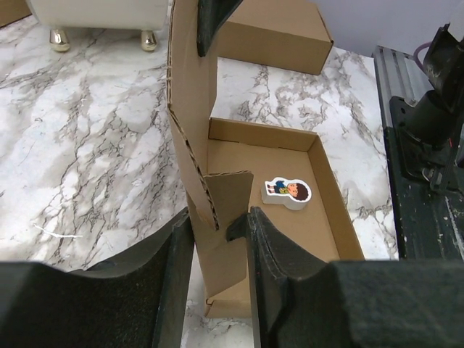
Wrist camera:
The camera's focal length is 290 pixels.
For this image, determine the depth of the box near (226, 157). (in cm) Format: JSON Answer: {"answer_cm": 32.7}
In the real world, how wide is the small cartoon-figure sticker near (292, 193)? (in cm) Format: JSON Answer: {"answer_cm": 2.7}
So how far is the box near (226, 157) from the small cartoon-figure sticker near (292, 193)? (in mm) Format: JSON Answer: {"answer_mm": 87}
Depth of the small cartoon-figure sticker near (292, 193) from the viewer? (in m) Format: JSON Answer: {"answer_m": 0.293}
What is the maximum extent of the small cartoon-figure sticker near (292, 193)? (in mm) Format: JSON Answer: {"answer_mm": 50}
